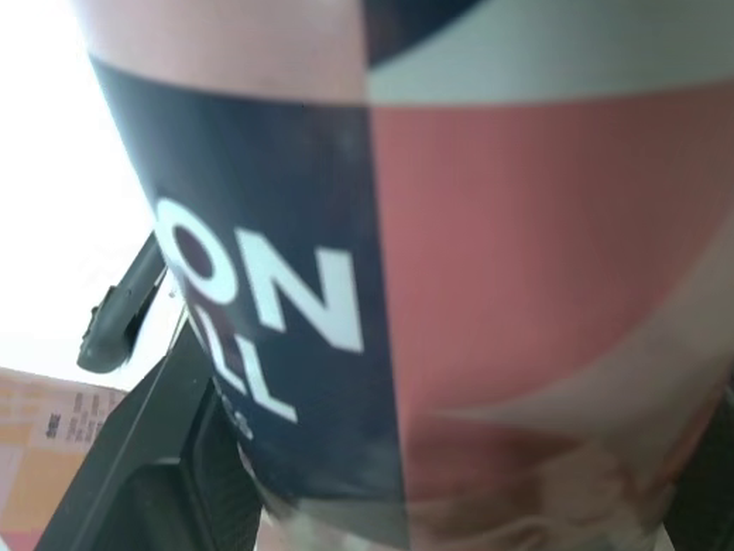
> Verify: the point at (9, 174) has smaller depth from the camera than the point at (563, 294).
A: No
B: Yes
A
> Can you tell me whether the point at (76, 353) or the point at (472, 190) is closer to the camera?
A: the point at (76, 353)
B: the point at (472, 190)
B
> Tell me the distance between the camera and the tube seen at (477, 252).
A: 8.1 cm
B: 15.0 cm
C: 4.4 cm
C
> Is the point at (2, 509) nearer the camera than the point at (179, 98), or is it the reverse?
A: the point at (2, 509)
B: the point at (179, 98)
B
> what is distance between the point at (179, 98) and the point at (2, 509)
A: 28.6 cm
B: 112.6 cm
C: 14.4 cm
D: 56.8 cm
C
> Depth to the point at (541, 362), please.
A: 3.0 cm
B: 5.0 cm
B
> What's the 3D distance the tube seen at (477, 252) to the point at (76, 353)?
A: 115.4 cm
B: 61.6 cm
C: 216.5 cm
B
